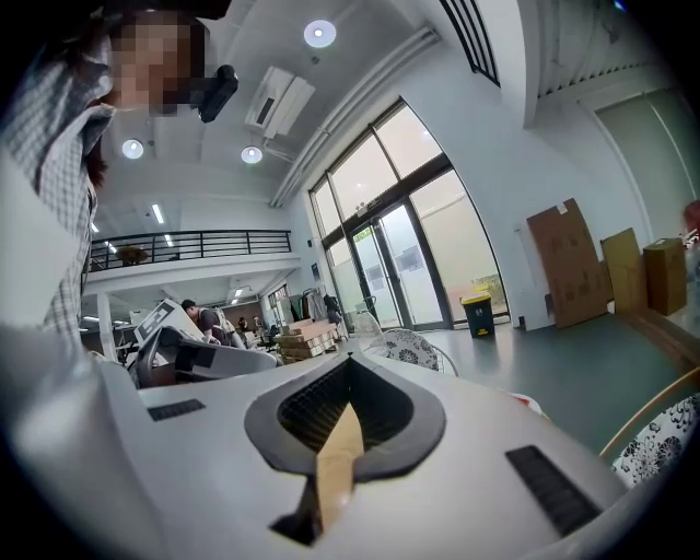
How far back from the surface at (197, 270) is the surface at (217, 221) along the optical axis? Answer in feet.
1.9

Does the surface at (360, 201) fall at a range of less than 5.2 feet from the camera? Answer yes or no.
No

Please verify whether the lens is less than 10 feet from the surface at (252, 329). Answer yes or no.
No

Depth to the surface at (305, 281), please. Answer in feet.
15.6

Which is at less depth: the surface at (365, 337) or the surface at (256, 177)?
surface at (365, 337)

